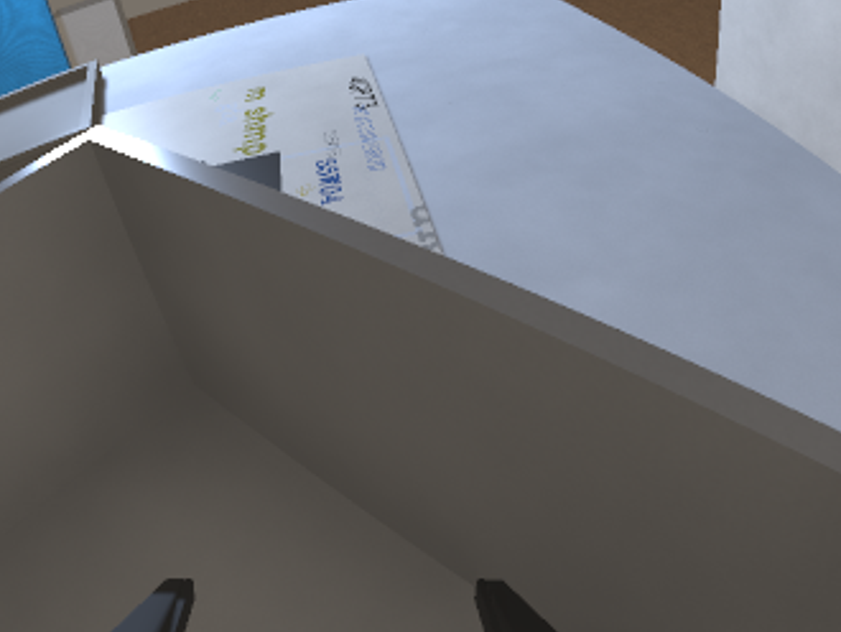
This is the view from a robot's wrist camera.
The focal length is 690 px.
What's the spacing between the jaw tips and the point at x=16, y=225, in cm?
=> 9.6 centimetres
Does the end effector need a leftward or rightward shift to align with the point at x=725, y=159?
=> right
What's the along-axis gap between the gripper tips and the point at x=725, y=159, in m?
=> 0.154 metres
